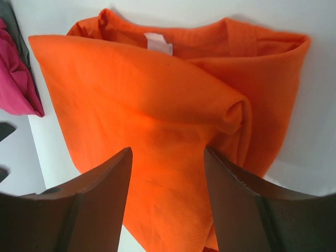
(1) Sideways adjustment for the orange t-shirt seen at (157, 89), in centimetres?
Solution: 0.8 cm left
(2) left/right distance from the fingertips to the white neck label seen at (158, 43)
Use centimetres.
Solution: 0.9 cm left
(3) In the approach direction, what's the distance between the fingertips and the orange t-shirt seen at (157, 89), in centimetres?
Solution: around 2.7 cm
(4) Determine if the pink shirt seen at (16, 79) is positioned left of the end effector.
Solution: yes
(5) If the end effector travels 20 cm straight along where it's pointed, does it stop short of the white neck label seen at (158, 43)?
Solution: no
